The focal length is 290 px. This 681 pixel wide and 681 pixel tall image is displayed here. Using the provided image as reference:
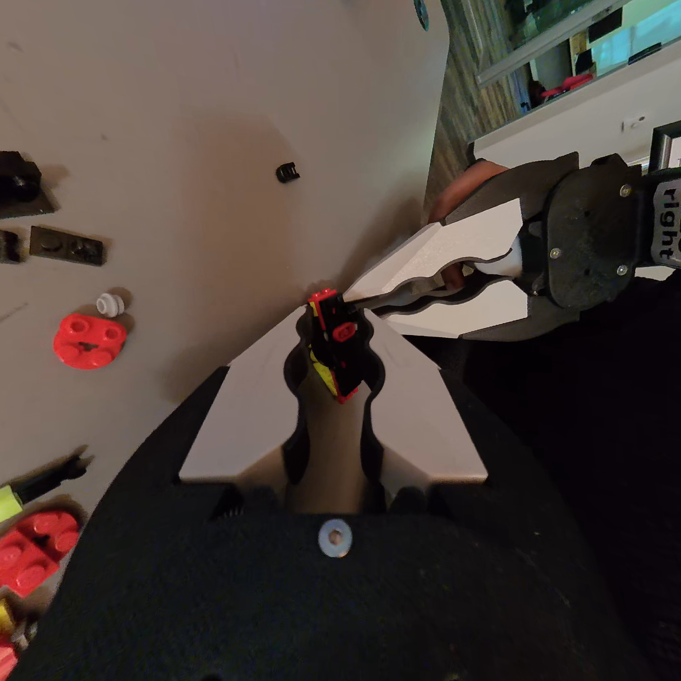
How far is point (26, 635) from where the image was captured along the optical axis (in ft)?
0.247

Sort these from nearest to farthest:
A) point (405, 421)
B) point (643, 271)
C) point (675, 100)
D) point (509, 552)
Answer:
1. point (509, 552)
2. point (405, 421)
3. point (643, 271)
4. point (675, 100)

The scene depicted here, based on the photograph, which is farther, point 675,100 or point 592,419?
point 675,100

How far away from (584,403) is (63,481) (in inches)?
10.66

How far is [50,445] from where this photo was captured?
0.279ft

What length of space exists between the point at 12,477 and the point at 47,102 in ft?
0.363

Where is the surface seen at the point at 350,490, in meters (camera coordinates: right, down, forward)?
(0.006, 0.093, 0.181)

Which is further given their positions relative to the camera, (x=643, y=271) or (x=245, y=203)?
(x=643, y=271)

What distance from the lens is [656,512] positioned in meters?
0.151

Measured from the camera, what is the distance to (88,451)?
0.300 feet

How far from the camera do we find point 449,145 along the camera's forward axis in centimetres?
227.0

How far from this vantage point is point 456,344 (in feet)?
0.855

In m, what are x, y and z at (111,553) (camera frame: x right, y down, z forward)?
(-0.040, 0.038, 0.051)

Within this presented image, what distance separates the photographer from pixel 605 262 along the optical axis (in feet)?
0.510

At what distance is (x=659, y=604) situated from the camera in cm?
13.7

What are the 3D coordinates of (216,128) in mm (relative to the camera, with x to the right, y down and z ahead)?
(-55, -94, 129)

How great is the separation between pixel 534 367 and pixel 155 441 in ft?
0.843

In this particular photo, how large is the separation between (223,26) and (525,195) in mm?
163

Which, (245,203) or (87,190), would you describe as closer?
(87,190)

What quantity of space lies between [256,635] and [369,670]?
1.6 centimetres

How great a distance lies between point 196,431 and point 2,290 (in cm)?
6.8

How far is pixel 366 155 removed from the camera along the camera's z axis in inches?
8.43

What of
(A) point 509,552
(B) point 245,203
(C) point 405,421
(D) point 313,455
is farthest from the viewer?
(D) point 313,455
